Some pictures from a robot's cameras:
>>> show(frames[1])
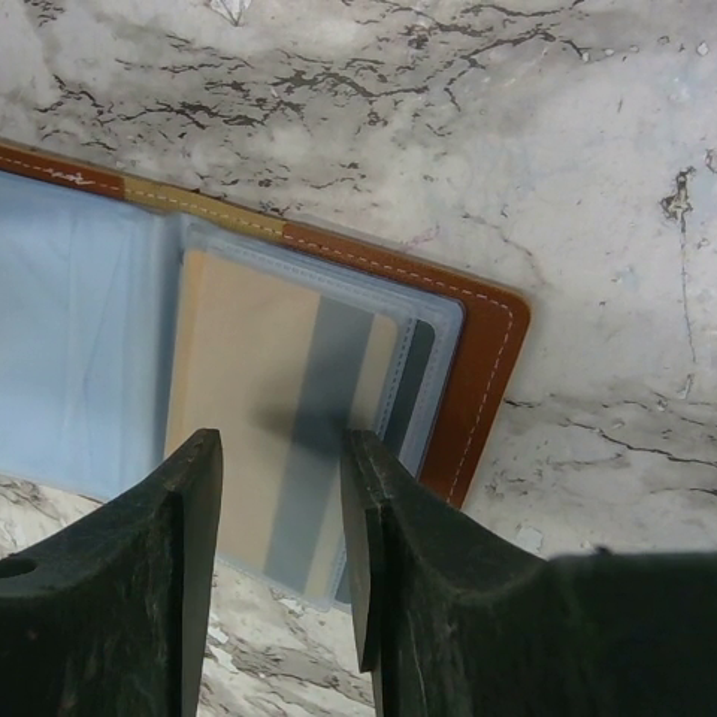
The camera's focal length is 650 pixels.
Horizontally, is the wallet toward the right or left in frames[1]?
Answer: Left.
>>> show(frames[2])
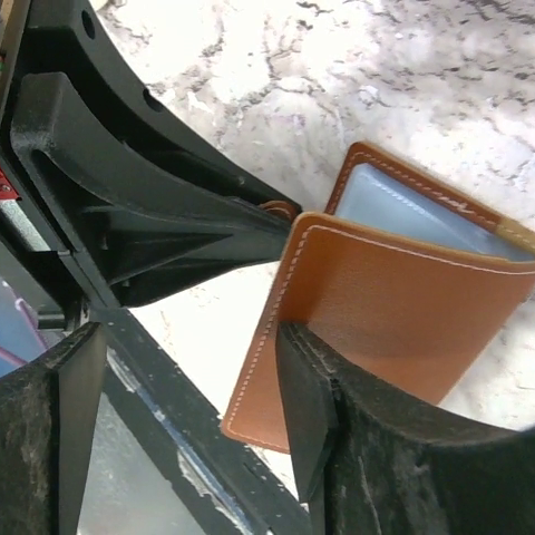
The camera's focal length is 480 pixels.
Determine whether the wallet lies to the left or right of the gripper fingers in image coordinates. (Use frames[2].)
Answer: Right.
